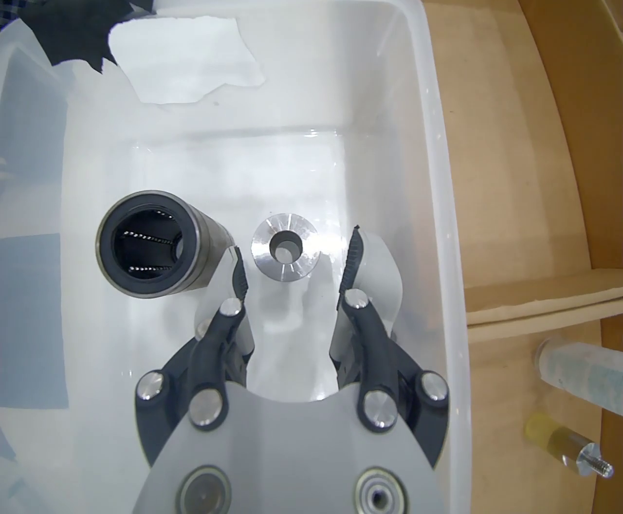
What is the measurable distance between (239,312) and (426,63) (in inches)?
4.95

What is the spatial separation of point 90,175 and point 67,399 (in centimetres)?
17.5

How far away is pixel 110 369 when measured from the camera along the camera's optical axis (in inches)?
6.65

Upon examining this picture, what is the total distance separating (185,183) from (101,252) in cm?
9.1

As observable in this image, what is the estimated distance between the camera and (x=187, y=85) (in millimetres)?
136

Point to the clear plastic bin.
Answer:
(438, 194)

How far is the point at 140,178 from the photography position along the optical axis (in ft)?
0.596

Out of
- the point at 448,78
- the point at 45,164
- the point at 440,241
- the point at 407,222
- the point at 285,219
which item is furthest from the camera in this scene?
the point at 448,78

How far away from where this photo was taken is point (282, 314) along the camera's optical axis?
0.176 meters

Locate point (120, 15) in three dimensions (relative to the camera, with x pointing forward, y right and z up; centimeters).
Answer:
(9.3, -7.9, 10.3)

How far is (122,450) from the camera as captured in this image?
16.5 cm

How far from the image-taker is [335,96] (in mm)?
153

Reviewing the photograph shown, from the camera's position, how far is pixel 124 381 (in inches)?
6.65

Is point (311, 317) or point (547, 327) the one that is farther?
point (311, 317)

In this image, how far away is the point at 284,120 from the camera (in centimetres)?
17.5

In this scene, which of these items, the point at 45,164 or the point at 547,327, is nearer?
the point at 547,327

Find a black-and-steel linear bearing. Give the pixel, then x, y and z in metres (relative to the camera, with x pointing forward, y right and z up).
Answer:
[151,244], at (0.139, -0.090, 0.002)

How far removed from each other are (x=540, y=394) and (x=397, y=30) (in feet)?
0.920

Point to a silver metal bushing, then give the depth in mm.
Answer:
[284,247], 136 mm

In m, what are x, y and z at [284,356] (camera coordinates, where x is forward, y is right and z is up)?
(0.174, -0.013, -0.082)
